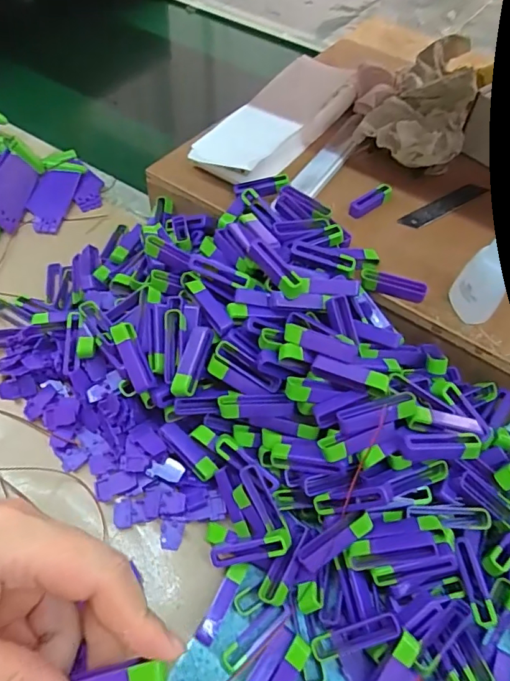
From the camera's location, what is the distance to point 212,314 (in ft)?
1.031

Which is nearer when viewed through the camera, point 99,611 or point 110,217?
point 99,611

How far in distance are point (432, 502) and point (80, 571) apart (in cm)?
19.8

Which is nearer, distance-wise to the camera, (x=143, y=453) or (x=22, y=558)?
(x=22, y=558)

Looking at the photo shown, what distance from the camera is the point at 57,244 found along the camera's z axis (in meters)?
0.436

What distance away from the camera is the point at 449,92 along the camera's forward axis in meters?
0.424

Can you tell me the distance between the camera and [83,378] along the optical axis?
1.072ft

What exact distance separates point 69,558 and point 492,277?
285 mm

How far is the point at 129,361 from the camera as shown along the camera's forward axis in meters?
0.301

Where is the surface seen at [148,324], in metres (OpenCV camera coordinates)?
(-0.069, -0.011, 0.310)

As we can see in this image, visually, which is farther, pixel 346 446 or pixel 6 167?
pixel 6 167

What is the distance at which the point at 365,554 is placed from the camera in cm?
25.6

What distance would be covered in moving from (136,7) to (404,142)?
0.636m

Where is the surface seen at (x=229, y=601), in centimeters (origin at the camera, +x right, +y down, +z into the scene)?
(-1.5, 14.8, 27.0)

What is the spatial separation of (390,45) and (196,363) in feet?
1.728

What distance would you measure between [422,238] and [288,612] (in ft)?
0.934

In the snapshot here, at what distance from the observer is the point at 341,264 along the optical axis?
0.328 metres

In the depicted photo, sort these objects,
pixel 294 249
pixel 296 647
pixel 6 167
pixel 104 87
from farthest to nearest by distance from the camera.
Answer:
1. pixel 104 87
2. pixel 6 167
3. pixel 294 249
4. pixel 296 647

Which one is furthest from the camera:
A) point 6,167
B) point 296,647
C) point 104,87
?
point 104,87

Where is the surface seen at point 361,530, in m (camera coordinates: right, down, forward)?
(0.059, 0.105, 0.264)

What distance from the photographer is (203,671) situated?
25.9 cm

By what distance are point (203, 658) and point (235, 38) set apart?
0.800m

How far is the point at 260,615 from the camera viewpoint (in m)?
0.267
